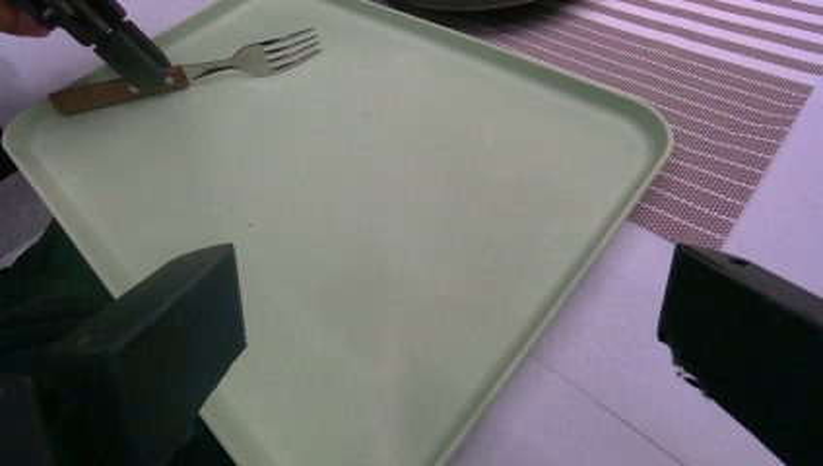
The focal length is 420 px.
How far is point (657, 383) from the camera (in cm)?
16.9
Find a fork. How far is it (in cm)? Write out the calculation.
Pixel: (264, 59)
Edges: (58, 110), (316, 45)
Apparent size = sqrt((316 - 58)**2 + (110 - 45)**2) = 266 px
True size ~ 19.6 cm
Depth = focal length * true size / apparent size = 420 * 19.6 / 266 = 30.9 cm
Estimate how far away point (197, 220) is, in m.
0.245
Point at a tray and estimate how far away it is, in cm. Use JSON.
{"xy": [418, 175], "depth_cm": 24.3}
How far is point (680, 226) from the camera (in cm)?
20.7
